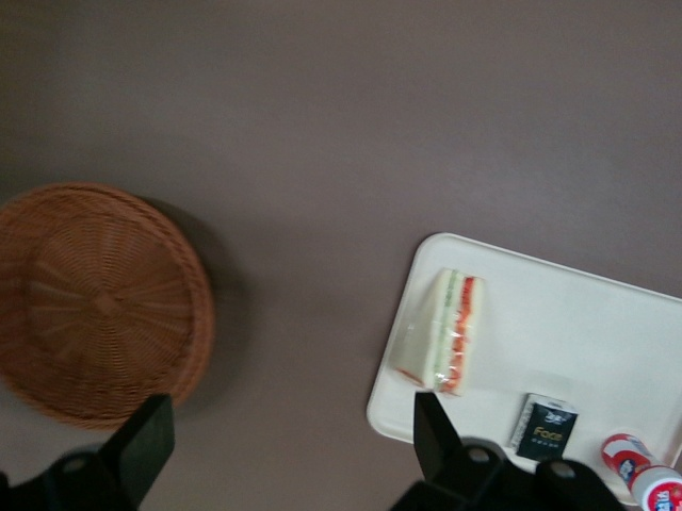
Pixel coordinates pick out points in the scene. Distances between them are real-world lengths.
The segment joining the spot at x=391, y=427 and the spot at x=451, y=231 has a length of 258 millimetres.
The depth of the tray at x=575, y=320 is 486 millimetres.
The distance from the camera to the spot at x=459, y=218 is 479 millimetres.
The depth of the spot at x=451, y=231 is 482 millimetres.
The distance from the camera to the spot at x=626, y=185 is 461 millimetres.
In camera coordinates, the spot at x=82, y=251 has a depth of 497 millimetres.
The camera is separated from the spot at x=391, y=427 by 525 millimetres.
